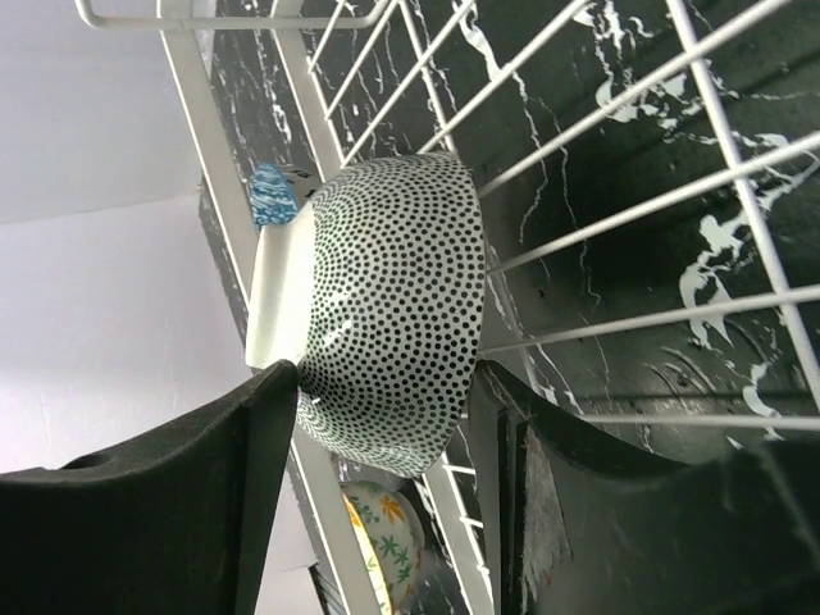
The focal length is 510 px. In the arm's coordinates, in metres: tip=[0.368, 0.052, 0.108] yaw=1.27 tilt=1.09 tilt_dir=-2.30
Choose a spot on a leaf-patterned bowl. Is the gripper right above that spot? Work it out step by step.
Leaf-patterned bowl: at (386, 522)
Going straight down, the gripper lands at: (383, 368)
Gap right in the picture ≈ -0.117 m
Gap up in the picture ≈ -0.236 m
Picture right, in the arm's axes = (cos(yaw), sin(yaw)) = (cos(1.27), sin(1.27)) = (0.296, 0.955)
Picture up, in the arm's axes = (-sin(yaw), cos(yaw)) = (-0.955, 0.296)
Move = gap right * picture right + gap up * picture up = -0.117 * (0.296, 0.955) + (-0.236) * (-0.955, 0.296) = (0.191, -0.182) m
New position = tip + move = (0.368, 0.052) + (0.191, -0.182) = (0.559, -0.130) m
Distance to move = sqrt(0.191^2 + (-0.182)^2) = 0.264 m
Lined up (within 0.02 m)? 0.264 >= 0.02, so no
